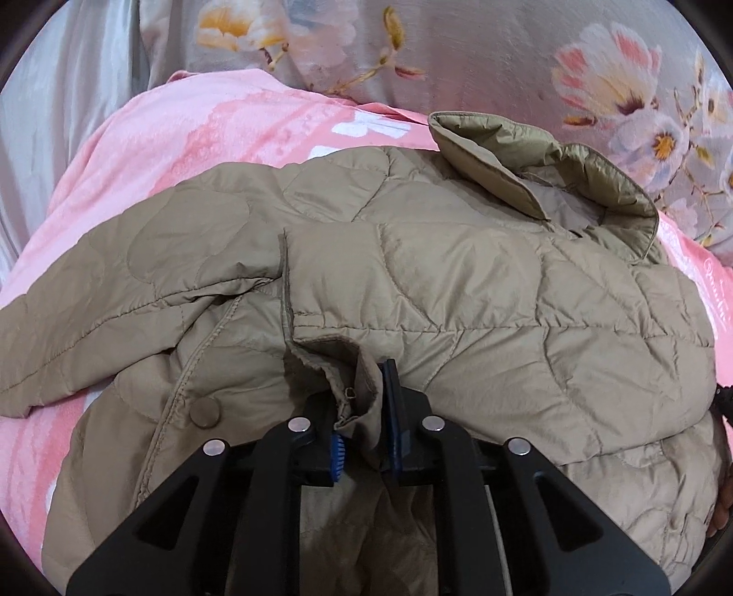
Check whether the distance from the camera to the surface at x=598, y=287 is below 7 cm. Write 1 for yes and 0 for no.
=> 0
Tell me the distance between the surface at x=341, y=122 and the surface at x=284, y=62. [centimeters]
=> Approx. 19.0 cm
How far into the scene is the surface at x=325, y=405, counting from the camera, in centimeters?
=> Approx. 8.8 cm
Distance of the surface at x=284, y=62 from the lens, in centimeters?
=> Approx. 33.3 cm
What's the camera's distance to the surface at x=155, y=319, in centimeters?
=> Approx. 10.7 cm
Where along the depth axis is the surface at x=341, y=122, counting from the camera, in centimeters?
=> Approx. 32.3 cm
